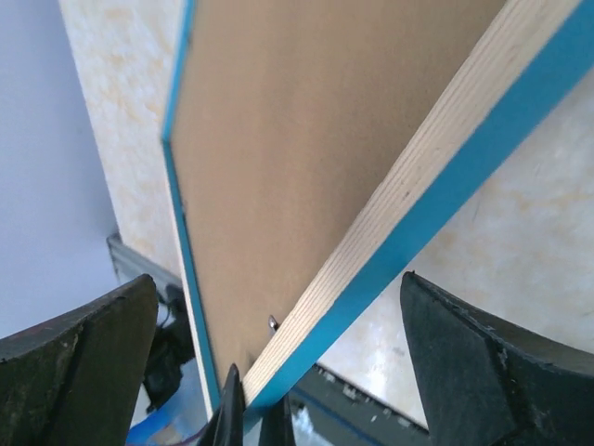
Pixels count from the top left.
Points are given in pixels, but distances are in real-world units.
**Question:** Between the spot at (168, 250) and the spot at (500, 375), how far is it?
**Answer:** About 59.4 cm.

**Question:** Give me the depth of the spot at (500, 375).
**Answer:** About 8.0 cm.

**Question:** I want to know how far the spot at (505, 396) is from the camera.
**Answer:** About 7.8 cm.

